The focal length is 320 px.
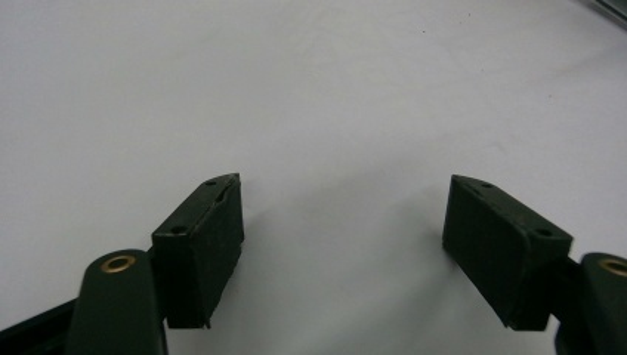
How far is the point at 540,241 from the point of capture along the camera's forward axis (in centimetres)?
6.8

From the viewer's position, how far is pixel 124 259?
0.219ft

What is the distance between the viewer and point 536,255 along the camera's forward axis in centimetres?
6.9

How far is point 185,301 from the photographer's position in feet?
0.237

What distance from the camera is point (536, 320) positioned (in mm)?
74
